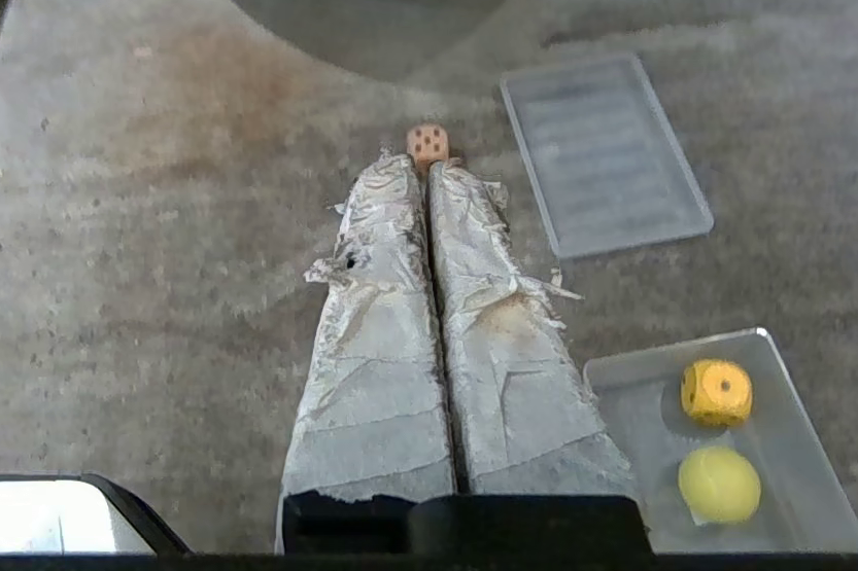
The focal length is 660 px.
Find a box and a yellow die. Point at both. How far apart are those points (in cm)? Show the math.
Box: at (804, 455), depth ≈ 57.7 cm
Yellow die: at (717, 392), depth ≈ 61.2 cm
Gap across the image ≈ 7.7 cm
Depth gap = 61.2 - 57.7 = 3.5 cm
Total distance = √(gap across the image² + depth gap²) = √(7.7² + 3.5²) = 8.5 cm
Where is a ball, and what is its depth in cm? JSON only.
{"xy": [719, 485], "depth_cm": 57.0}
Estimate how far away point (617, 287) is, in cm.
73.0
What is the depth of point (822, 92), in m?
0.83
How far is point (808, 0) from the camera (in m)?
0.91
